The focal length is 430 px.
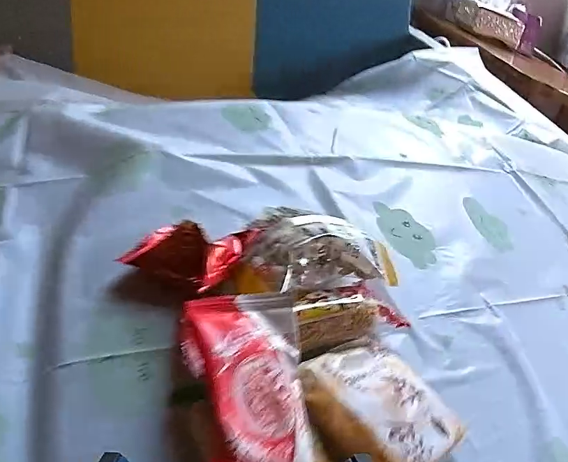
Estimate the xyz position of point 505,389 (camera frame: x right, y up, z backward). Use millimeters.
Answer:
(138, -86, -224)

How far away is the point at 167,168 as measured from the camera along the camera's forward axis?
308mm

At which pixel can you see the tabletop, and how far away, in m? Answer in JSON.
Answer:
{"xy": [15, 252], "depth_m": 0.239}

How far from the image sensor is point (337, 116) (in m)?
0.446

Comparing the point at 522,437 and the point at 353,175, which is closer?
the point at 522,437

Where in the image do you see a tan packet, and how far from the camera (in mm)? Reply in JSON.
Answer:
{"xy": [385, 412], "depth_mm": 167}

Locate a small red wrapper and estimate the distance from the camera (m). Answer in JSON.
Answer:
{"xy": [179, 255], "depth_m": 0.224}

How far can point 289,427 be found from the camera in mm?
150

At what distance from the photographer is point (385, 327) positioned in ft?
0.796

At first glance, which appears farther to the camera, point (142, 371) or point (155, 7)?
point (155, 7)

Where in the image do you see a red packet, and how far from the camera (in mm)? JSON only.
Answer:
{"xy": [249, 405], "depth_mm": 151}

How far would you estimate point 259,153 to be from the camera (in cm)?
35.5

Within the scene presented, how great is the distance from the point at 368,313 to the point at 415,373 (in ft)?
0.149

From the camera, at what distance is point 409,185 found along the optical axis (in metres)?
0.370

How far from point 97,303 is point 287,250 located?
10.7 centimetres

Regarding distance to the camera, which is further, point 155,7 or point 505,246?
point 155,7

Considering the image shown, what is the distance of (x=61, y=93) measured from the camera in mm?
478

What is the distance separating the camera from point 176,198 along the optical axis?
292 millimetres

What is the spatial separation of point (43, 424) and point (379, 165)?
333mm

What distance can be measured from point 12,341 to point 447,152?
42.9 cm

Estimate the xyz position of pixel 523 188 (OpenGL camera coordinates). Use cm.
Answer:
(26.4, 6.4, -42.5)
